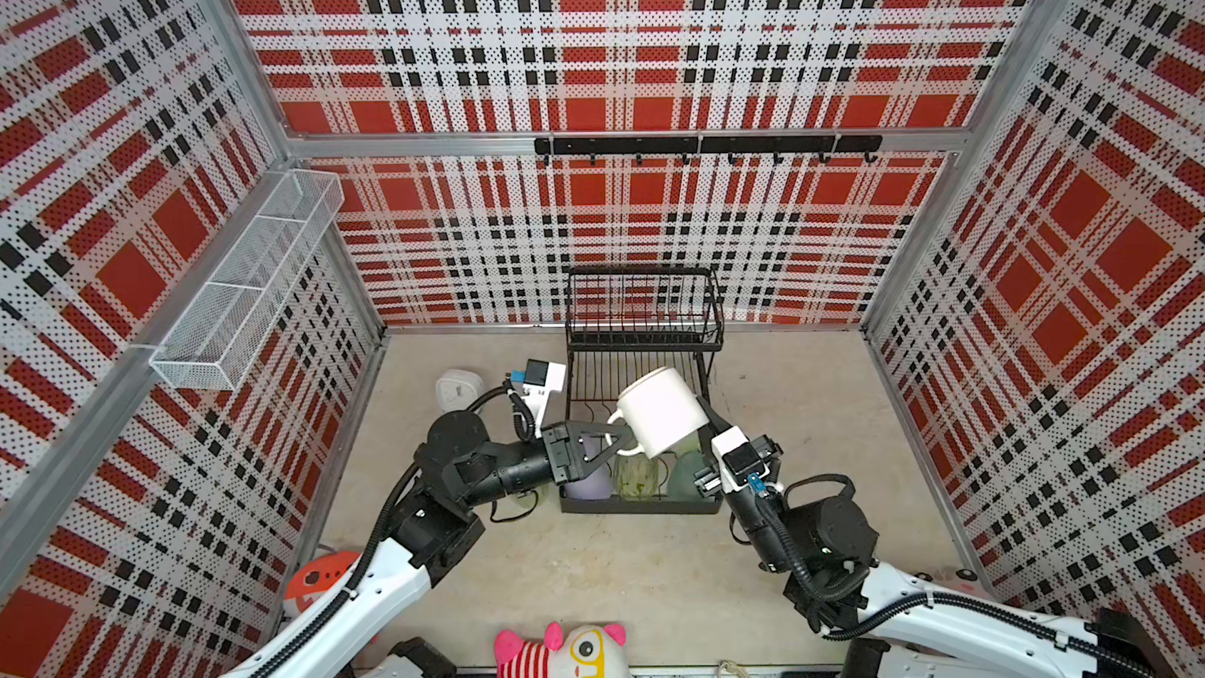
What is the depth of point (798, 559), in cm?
52.6
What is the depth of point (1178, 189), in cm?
60.5
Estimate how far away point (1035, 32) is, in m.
0.78
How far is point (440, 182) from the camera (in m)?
0.99
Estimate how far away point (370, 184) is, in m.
0.99
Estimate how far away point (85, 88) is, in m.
0.58
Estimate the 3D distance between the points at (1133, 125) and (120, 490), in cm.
131.0
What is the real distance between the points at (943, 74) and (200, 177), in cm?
114.5
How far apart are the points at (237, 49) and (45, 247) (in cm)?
43.6
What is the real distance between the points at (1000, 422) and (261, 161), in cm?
131.5
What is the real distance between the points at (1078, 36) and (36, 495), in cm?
136.7
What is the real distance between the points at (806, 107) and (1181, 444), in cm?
68.7
